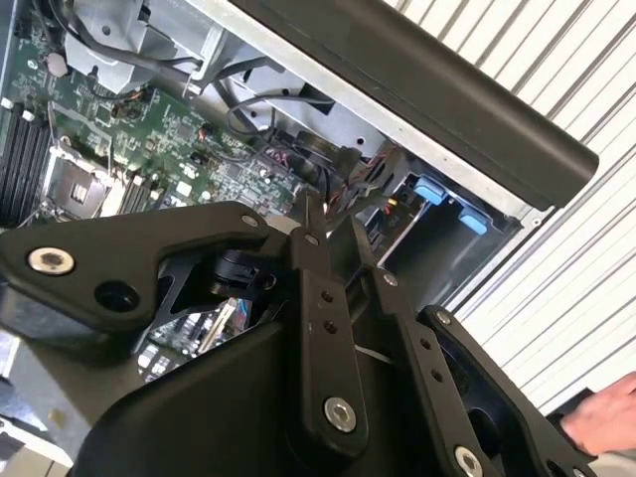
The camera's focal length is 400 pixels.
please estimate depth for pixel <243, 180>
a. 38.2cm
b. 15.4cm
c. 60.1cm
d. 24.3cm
a
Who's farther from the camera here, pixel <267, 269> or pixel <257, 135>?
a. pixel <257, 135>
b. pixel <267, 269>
a
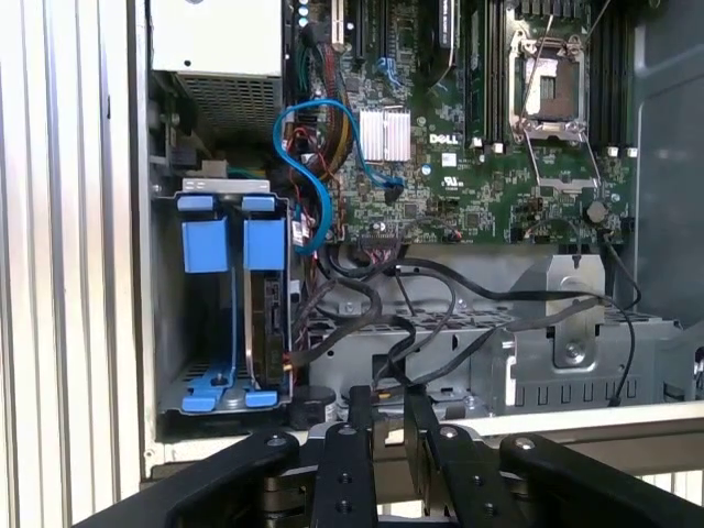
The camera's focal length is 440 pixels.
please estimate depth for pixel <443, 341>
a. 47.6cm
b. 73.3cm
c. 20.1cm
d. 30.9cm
d
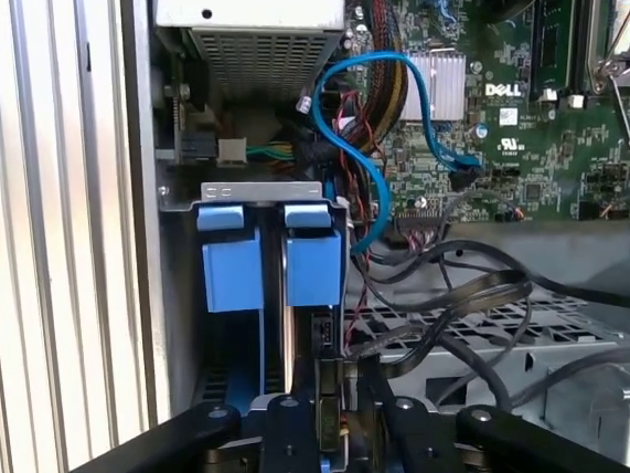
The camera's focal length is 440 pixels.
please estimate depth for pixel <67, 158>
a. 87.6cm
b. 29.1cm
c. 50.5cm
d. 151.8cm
b
